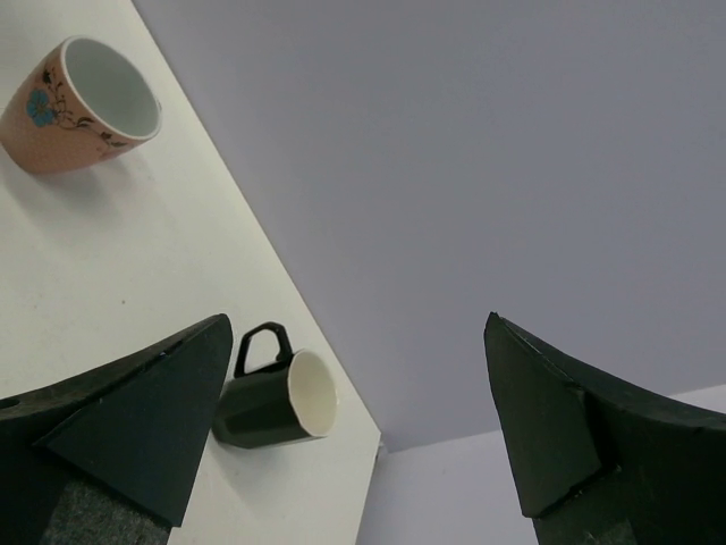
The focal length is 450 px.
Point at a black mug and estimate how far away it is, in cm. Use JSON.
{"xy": [278, 403], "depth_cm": 39.6}
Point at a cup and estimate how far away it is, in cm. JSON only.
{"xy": [84, 108], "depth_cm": 30.3}
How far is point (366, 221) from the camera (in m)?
0.606
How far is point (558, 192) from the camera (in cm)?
53.5
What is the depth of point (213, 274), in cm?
51.9
